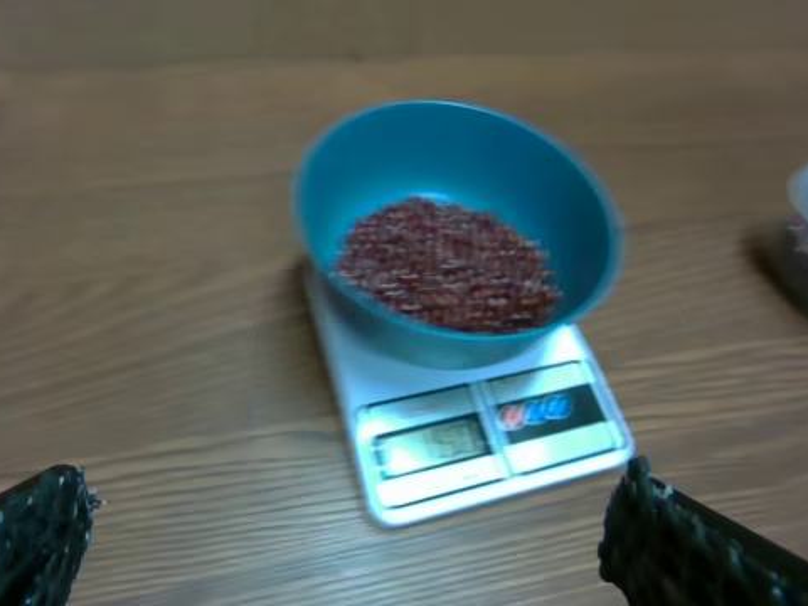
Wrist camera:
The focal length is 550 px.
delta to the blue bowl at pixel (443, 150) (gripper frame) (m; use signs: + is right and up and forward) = (+0.06, +0.01, +0.29)
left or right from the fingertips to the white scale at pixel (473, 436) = right
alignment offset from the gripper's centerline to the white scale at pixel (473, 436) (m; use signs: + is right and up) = (+0.06, -0.12)
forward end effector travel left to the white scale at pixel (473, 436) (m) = 0.17
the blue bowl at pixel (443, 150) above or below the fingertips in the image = above
